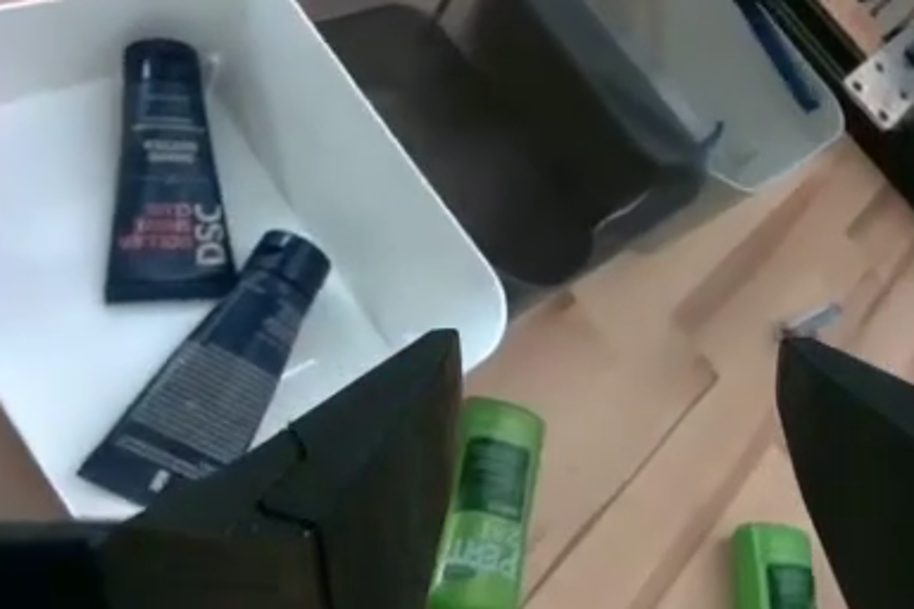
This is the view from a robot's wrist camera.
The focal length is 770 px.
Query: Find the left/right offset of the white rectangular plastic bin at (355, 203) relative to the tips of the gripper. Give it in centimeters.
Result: Left 8.7 cm.
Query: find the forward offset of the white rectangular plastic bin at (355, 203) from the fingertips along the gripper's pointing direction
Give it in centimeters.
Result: 18.9 cm.
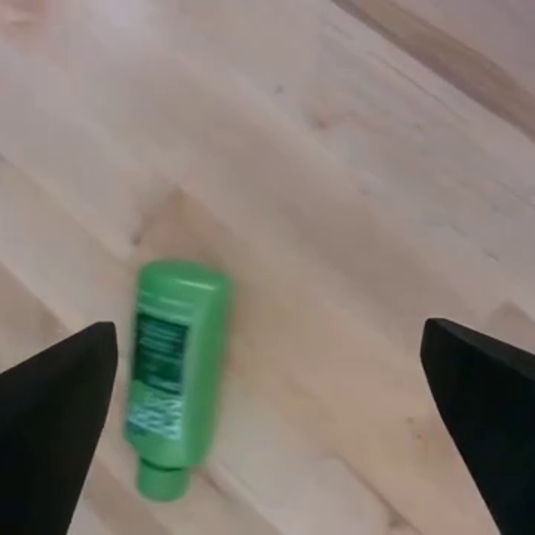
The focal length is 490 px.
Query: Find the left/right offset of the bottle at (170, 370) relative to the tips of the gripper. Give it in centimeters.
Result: Left 3.5 cm.
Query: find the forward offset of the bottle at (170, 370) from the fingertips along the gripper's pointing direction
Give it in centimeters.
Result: 6.3 cm.
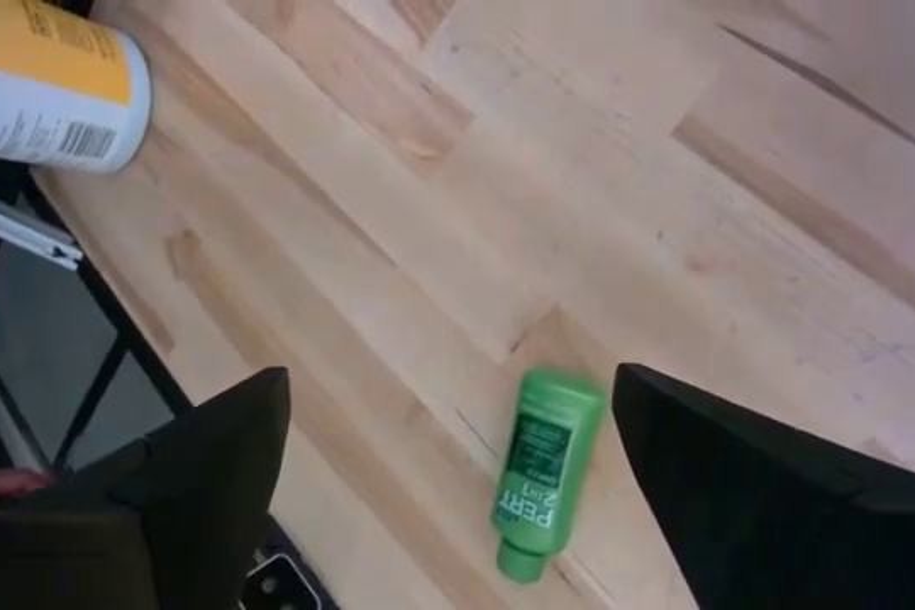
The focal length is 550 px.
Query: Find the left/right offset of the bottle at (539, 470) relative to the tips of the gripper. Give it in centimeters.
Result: Right 4.7 cm.
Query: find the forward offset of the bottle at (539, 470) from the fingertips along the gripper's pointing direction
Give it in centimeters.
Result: 10.8 cm.
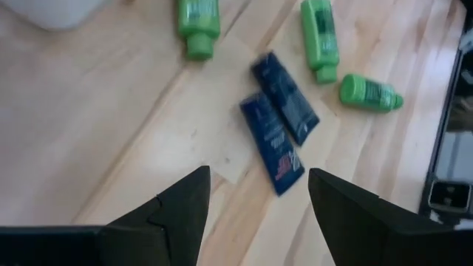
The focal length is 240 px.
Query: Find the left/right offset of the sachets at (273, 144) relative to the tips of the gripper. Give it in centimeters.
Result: Right 2.3 cm.
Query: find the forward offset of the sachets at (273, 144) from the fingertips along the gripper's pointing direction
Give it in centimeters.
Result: 11.8 cm.
